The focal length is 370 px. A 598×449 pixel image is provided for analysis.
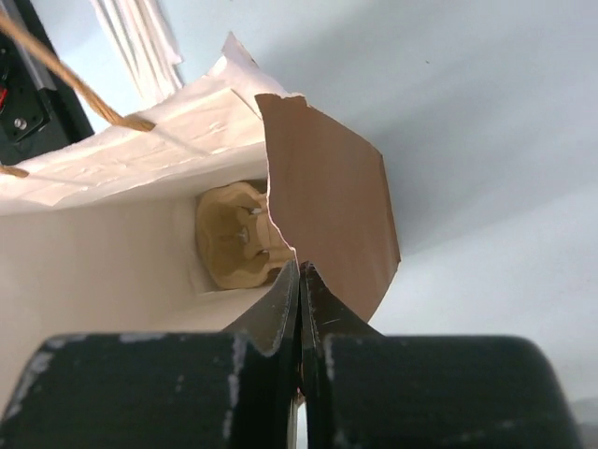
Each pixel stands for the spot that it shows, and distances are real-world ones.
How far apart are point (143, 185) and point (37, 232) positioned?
0.079 metres

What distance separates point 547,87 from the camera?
1.102 ft

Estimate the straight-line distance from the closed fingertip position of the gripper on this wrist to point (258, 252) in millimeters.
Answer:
263

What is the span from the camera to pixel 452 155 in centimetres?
36.3

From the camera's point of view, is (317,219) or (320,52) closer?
(317,219)

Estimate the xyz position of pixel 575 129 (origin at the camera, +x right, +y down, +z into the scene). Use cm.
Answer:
(25.1, -8.3, 33.4)

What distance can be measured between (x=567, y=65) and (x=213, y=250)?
0.386m

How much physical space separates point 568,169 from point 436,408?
394 millimetres

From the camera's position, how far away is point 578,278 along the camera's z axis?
1.137 feet

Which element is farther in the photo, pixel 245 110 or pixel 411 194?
pixel 411 194

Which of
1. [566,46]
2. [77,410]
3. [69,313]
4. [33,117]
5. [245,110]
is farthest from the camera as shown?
[33,117]

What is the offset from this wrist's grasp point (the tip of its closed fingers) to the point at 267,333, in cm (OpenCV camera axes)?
(-0.6, 0.7, -7.1)

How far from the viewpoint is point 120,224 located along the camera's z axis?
0.322 m

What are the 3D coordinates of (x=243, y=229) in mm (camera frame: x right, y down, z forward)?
(-65, 9, 409)

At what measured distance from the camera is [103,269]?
0.988 ft

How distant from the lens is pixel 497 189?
35.6 cm

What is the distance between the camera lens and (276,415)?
0.199 ft

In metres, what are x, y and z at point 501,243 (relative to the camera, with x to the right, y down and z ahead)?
(0.197, 0.023, 0.361)

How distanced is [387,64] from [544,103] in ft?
0.494

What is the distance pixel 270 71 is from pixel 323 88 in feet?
0.207

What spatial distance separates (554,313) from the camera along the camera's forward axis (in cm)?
35.5

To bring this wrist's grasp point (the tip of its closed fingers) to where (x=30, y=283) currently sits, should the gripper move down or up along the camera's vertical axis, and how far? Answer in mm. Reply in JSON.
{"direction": "down", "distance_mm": 27}

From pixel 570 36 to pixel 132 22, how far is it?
17.93 inches

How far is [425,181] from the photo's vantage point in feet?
1.220

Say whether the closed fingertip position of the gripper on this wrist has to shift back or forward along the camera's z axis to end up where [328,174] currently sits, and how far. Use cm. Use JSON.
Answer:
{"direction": "forward", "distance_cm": 4.2}

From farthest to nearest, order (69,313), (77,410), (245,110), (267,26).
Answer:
(267,26), (69,313), (245,110), (77,410)

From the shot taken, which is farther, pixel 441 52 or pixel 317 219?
pixel 441 52
